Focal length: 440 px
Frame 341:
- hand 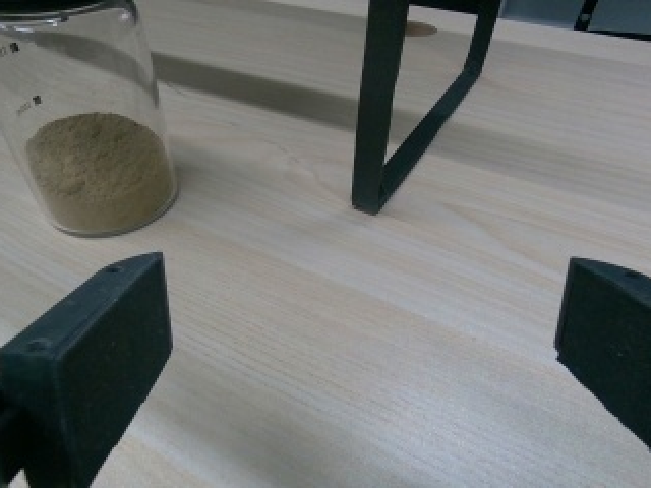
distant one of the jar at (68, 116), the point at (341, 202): point at (341, 202)
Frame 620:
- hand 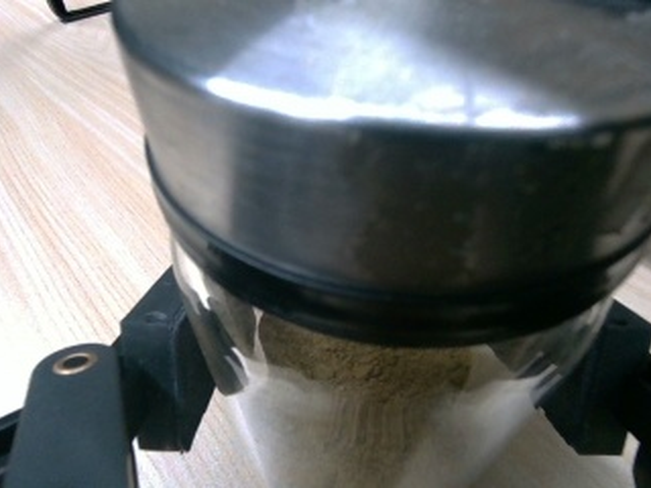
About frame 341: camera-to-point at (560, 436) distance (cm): 7.4
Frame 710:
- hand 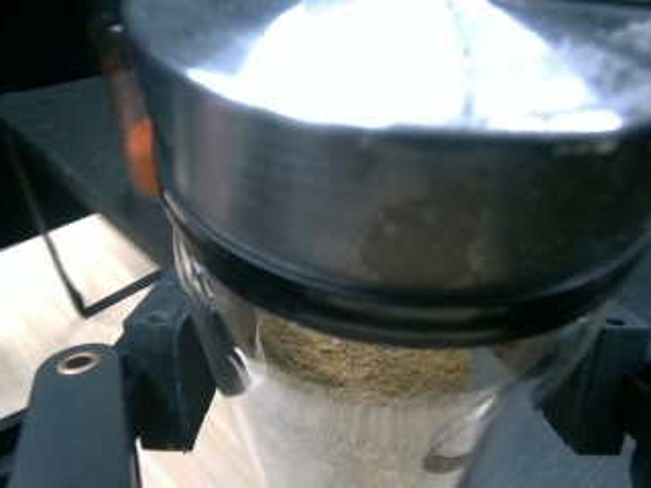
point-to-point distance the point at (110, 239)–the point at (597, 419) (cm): 53.2
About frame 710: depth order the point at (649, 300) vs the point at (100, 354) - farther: point at (649, 300)
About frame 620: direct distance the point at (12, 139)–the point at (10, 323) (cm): 12.3
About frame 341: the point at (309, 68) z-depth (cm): 19.5
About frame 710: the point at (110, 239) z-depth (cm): 51.5
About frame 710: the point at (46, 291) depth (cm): 44.6
